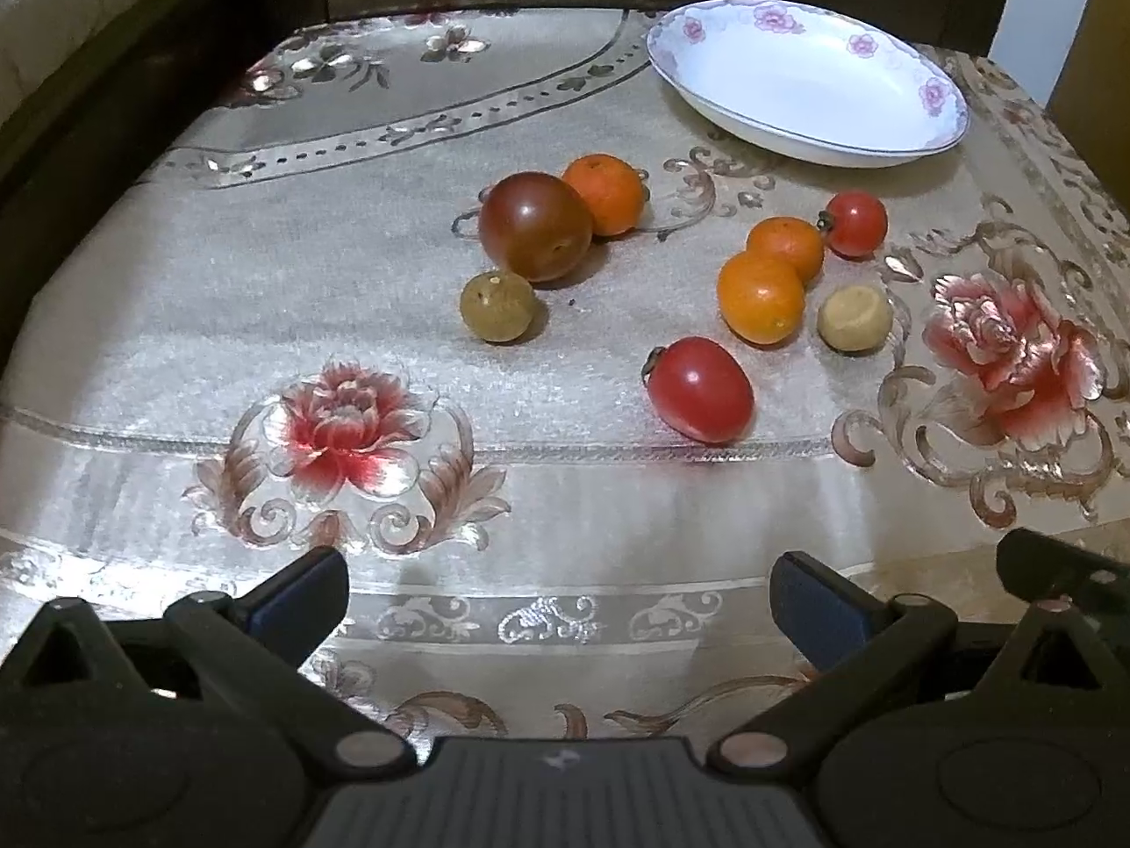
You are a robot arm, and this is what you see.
If the small tan-brown round fruit at (498, 303) were picked up and set down at the cherry tomato at (697, 385), which way would it have moved across the image: left or right?
Right
Horizontal direction for moving the small tan-brown round fruit at (498, 303) to the plate at (815, 84)? (left/right)
Right
relative to the camera, is the small tan-brown round fruit at (498, 303) farther or closer than the plate at (815, 84)?
Closer
Would the robot find the cherry tomato at (697, 385) narrow enough for its fingers, which open to 1.7 inches?
Yes
Determine whether the cherry tomato at (697, 385) is down or up from the plate at (815, 84) in the image.
Down
Assess: is the small tan-brown round fruit at (498, 303) narrow enough for a finger spread of 0.6 inches?
No
